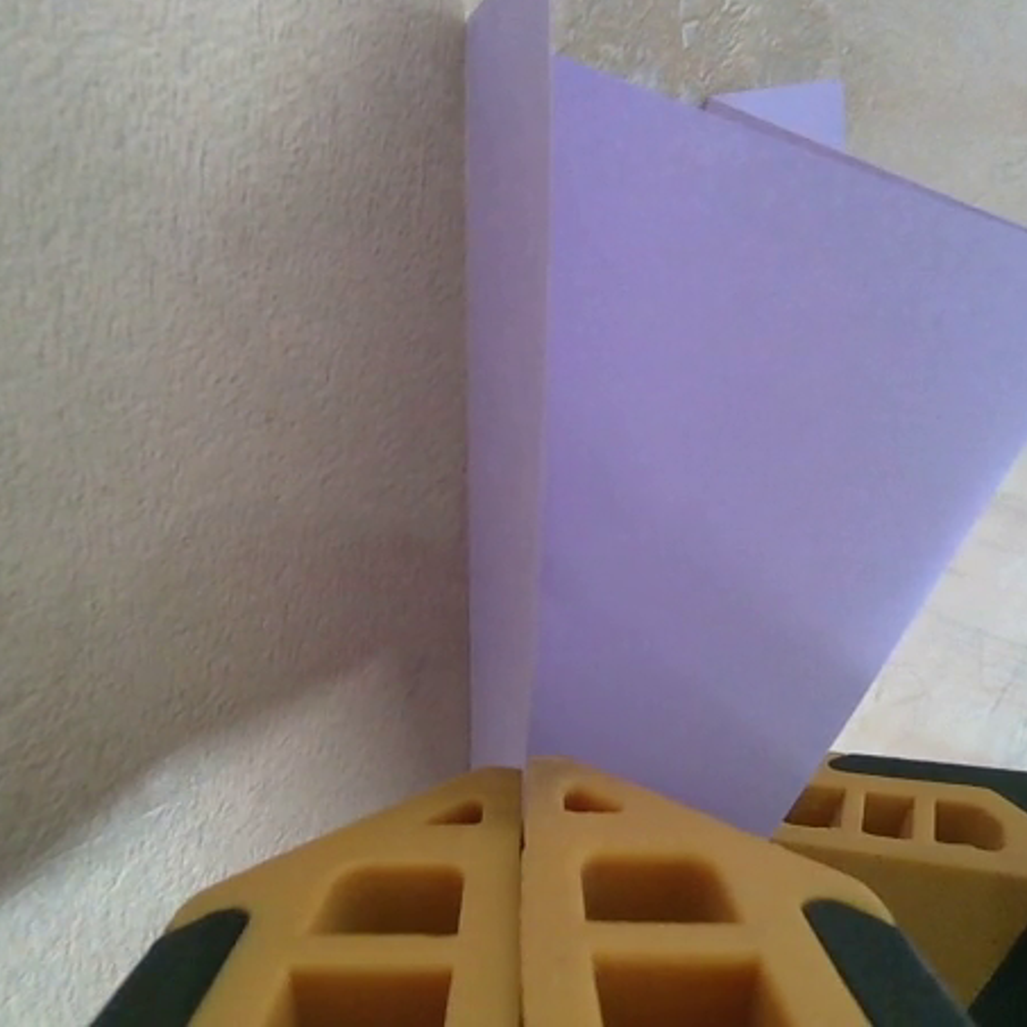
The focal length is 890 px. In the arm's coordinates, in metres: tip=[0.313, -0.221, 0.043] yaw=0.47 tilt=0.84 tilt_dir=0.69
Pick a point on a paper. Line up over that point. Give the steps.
Paper: at (762, 363)
Where the gripper would land: (355, 704)
Gap right in the picture: about 0.044 m
Gap up in the picture: about 0.042 m
Picture right, in the arm's axes = (cos(yaw), sin(yaw)) = (cos(0.47), sin(0.47)) = (0.892, 0.453)
Picture up, in the arm's axes = (-sin(yaw), cos(yaw)) = (-0.453, 0.892)
Move = gap right * picture right + gap up * picture up = 0.044 * (0.892, 0.453) + 0.042 * (-0.453, 0.892) = (0.020, 0.057) m
Target = tip + move = (0.313, -0.221) + (0.020, 0.057) = (0.333, -0.164) m
Distance to move = sqrt(0.020^2 + 0.057^2) = 0.060 m
Already lined up (within 0.02 m)? 0.060 >= 0.02, so no
